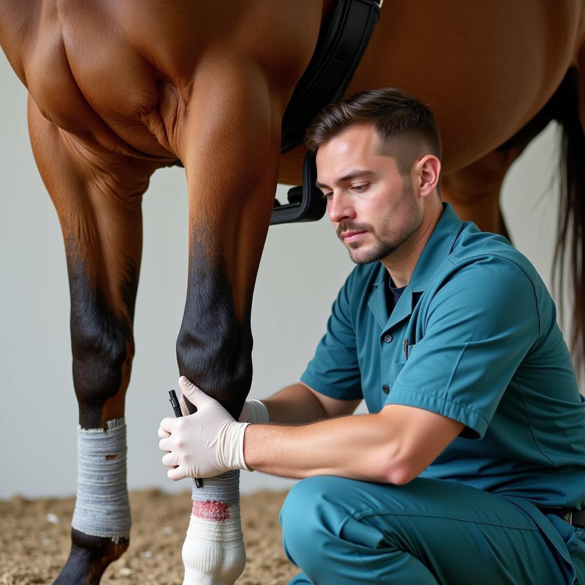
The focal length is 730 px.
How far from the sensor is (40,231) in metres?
2.52

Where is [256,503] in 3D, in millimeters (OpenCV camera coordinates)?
(-120, 708, 2457)

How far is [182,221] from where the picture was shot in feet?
8.45

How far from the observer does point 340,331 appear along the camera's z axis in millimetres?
1372

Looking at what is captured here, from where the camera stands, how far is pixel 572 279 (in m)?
1.86

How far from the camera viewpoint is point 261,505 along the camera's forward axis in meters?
2.43

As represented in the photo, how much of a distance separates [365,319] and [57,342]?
1571mm

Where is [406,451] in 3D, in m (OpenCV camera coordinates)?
(0.14, 0.19, 0.90)

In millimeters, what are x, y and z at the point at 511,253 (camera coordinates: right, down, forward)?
(302, -54, 1014)

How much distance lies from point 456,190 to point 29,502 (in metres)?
1.73

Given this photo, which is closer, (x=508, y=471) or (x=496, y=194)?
(x=508, y=471)

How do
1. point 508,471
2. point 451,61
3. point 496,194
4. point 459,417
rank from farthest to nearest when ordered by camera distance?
point 496,194, point 451,61, point 508,471, point 459,417

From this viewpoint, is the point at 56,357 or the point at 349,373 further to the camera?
the point at 56,357

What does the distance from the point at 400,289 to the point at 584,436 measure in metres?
0.35

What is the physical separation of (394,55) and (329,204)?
11.4 inches

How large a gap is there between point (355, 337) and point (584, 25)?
828mm

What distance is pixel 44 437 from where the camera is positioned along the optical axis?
2562 millimetres

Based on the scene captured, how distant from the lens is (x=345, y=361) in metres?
1.37

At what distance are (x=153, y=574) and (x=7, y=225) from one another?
4.60ft

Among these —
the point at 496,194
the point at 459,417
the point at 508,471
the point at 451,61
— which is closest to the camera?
the point at 459,417

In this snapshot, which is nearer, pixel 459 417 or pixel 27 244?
pixel 459 417

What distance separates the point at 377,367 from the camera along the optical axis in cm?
124

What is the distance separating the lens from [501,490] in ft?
3.51
